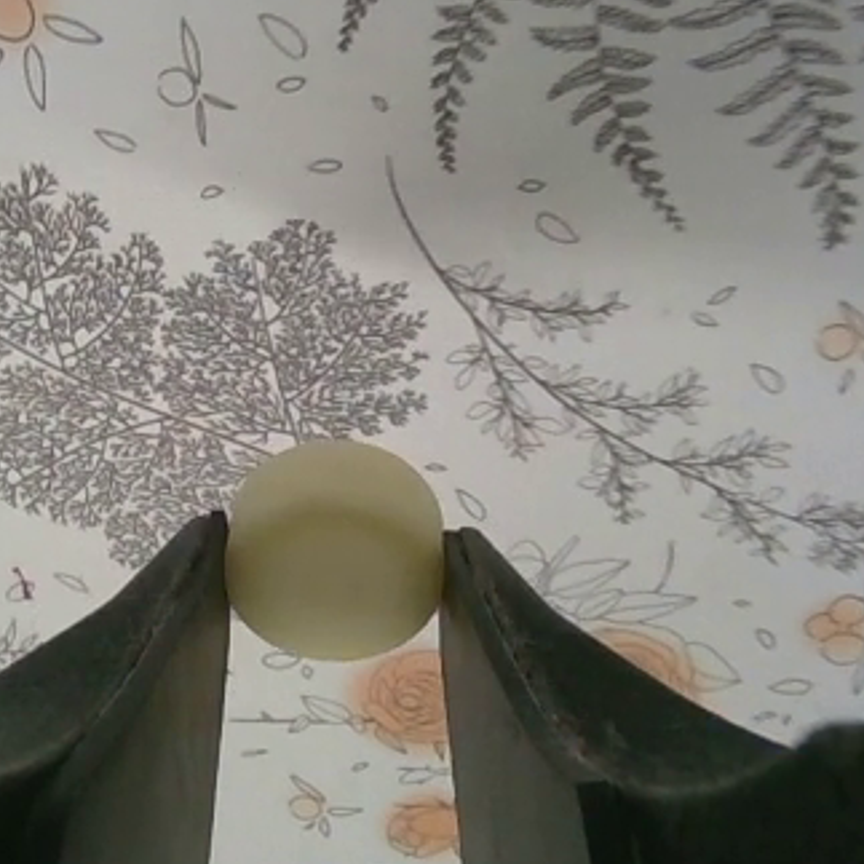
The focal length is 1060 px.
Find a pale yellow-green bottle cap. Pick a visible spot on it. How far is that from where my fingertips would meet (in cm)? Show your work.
Where the fingertips would meet: at (335, 543), depth ≈ 14.9 cm
Pale yellow-green bottle cap: at (335, 547), depth ≈ 13.7 cm
Forward = object depth - fingertip depth = 13.7 - 14.9 = -1.2 cm
Right of the fingertips ≈ 0.0 cm
Down from the fingertips ≈ -0.1 cm
Total distance = √(forward² + right² + down²) = √((-1.2)² + 0.0² + (-0.1)²) = 1.2 cm
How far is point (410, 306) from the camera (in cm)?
20.1
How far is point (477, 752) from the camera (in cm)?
10.8
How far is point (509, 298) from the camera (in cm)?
19.9
